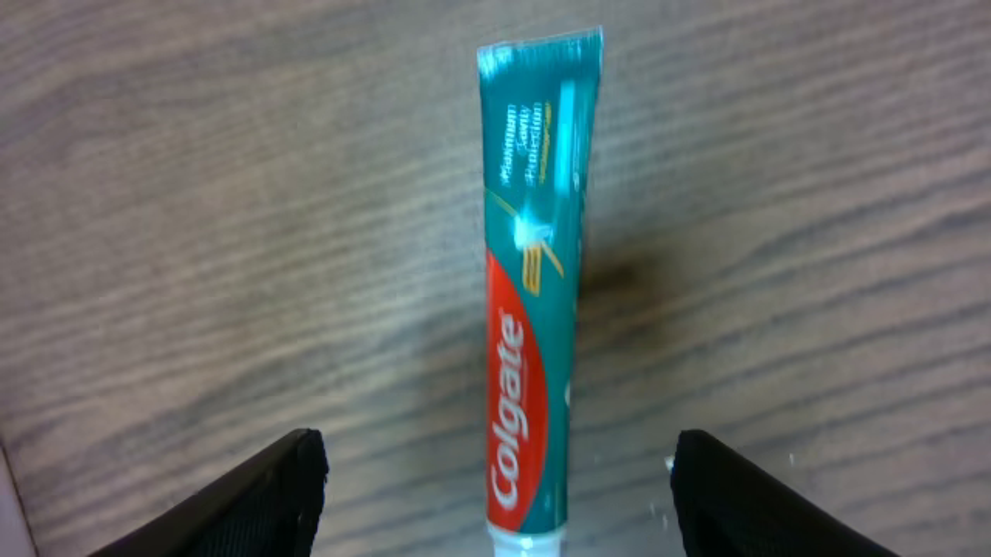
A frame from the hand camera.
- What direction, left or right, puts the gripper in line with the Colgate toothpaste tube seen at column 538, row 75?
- right
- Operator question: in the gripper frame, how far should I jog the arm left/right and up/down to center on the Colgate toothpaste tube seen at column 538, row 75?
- right: 1.2 centimeters; up: 6.5 centimeters
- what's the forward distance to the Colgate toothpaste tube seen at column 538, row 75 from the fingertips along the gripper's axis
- 6.9 centimeters
